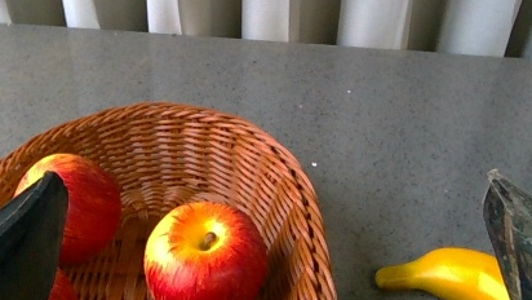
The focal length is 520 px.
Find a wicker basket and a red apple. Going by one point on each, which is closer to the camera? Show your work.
Wicker basket: at (171, 155), depth ≈ 43.4 cm
Red apple: at (205, 252), depth ≈ 28.9 cm
Compare the depths: 28.9 < 43.4
Closer to the camera: red apple
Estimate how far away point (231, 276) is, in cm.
28.3
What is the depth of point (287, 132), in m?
0.521
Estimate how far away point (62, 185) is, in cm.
9.9
